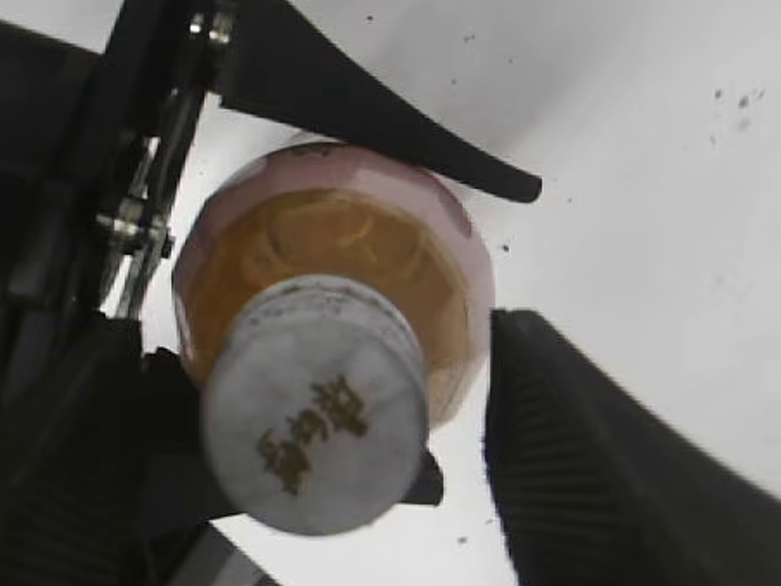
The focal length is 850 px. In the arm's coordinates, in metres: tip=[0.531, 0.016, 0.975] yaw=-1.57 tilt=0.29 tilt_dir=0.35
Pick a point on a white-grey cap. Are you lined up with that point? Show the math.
White-grey cap: pixel (314, 406)
Going straight down, the gripper lands at: (318, 379)
Error right in the picture: about 0.001 m
Error up in the picture: about 0.002 m
Picture right, in the arm's axes = (cos(yaw), sin(yaw)) = (cos(-1.57), sin(-1.57)) = (0.001, -1.000)
Picture up, in the arm's axes = (-sin(yaw), cos(yaw)) = (1.000, 0.001)
Move = error right * picture right + error up * picture up = 0.001 * (0.001, -1.000) + 0.002 * (1.000, 0.001) = (0.002, -0.001) m
Goal = tip + move = (0.531, 0.016) + (0.002, -0.001) = (0.533, 0.015) m
Length of the move = sqrt(0.002^2 + (-0.001)^2) = 0.002 m
Lined up (within 0.02 m)? 0.002 < 0.02, so yes
